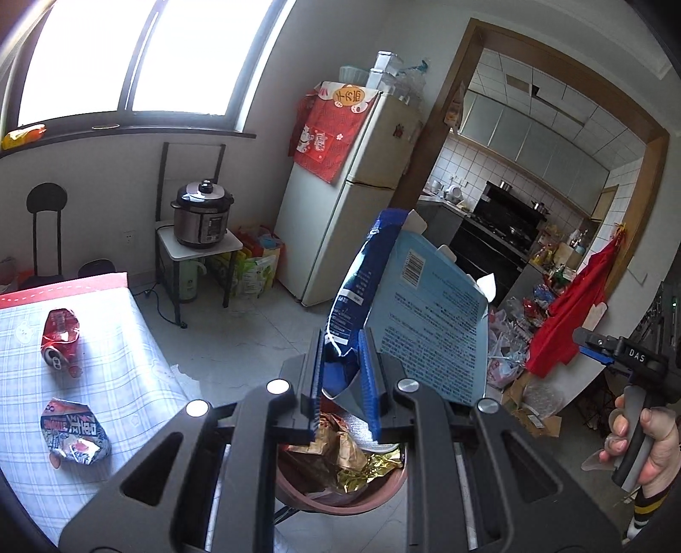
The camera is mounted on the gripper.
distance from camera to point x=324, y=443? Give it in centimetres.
35.8cm
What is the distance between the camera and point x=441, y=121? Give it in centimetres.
142.2cm
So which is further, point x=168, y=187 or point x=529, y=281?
Point x=529, y=281
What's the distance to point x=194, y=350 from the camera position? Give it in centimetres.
109.9cm
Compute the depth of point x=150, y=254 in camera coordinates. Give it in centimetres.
120.8cm
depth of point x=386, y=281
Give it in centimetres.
15.3cm
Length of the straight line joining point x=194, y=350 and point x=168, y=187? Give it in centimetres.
83.9cm
